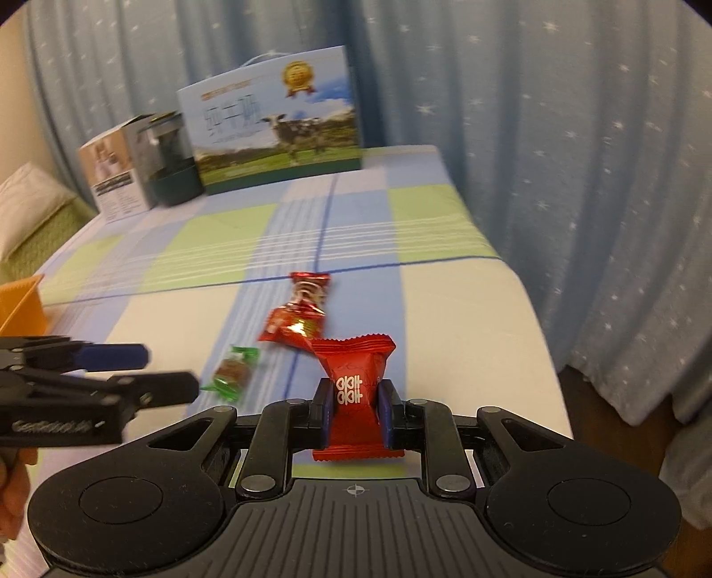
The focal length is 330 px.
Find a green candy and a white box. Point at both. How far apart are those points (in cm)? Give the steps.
Green candy: at (232, 369), depth ≈ 21.2 cm
White box: at (116, 174), depth ≈ 48.3 cm
Offset across the image ≈ 48.2 cm
Depth offset = 48.3 − 21.2 = 27.1 cm
Straight-line distance = √(offset across the image² + depth offset²) = √(48.2² + 27.1²) = 55.3 cm
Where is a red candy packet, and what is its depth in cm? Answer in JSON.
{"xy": [354, 391], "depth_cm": 13.9}
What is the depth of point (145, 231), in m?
0.461
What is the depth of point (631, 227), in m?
0.578
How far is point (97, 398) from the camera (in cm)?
10.3
